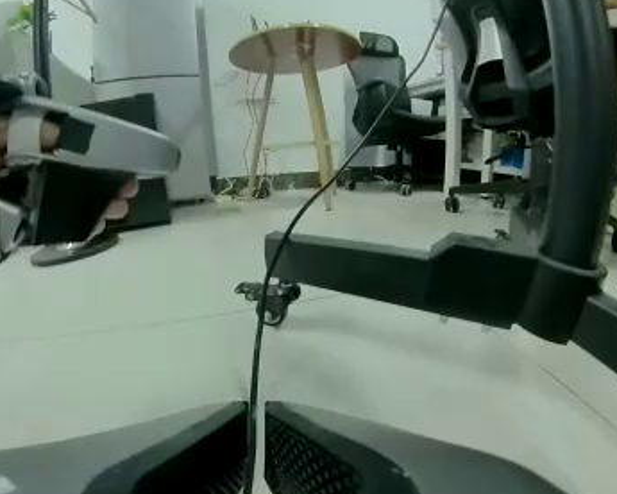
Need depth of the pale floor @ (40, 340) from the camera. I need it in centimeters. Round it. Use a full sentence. Seen from the camera, the pale floor @ (40, 340) lies at a depth of 24 centimeters.
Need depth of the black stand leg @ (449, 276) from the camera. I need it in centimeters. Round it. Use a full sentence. Seen from the camera, the black stand leg @ (449, 276) lies at a depth of 21 centimeters.
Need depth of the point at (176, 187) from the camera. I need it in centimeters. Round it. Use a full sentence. Seen from the camera, the point at (176, 187) lies at a depth of 126 centimeters.
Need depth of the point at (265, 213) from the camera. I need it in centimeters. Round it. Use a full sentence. Seen from the camera, the point at (265, 213) lies at a depth of 103 centimeters.
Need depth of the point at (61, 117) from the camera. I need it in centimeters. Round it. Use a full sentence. Seen from the camera, the point at (61, 117) lies at a depth of 10 centimeters.
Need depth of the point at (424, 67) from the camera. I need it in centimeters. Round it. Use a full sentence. Seen from the camera, the point at (424, 67) lies at a depth of 204 centimeters.
